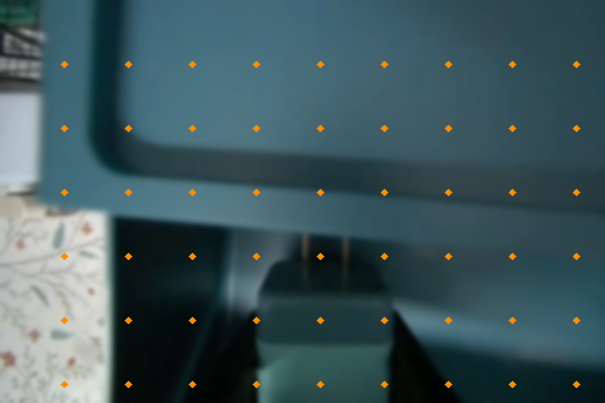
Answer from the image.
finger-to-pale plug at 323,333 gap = 1 inch
